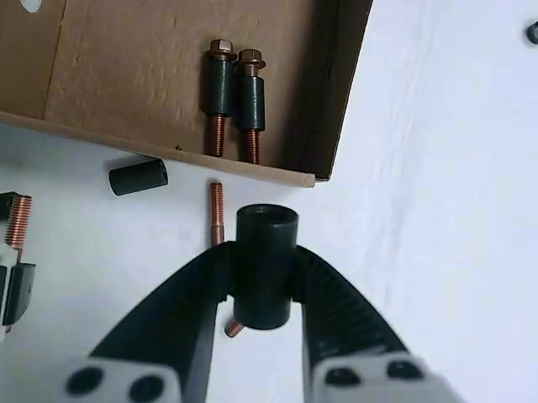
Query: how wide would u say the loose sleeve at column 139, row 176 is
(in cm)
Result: 1.8
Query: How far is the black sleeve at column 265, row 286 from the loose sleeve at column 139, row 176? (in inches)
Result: 5.9
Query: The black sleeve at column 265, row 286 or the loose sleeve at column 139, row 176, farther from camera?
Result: loose sleeve
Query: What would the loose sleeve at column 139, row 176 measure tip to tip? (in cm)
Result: 3.6
